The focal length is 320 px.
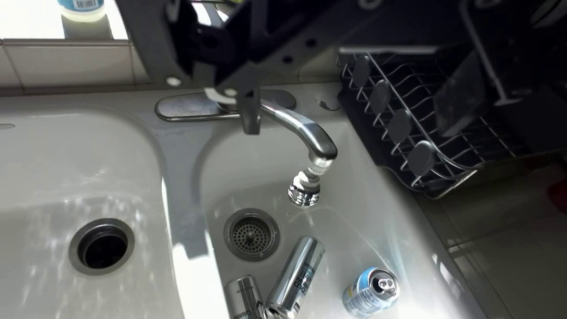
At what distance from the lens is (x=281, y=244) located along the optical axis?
0.458 metres

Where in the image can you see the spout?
(305, 128)
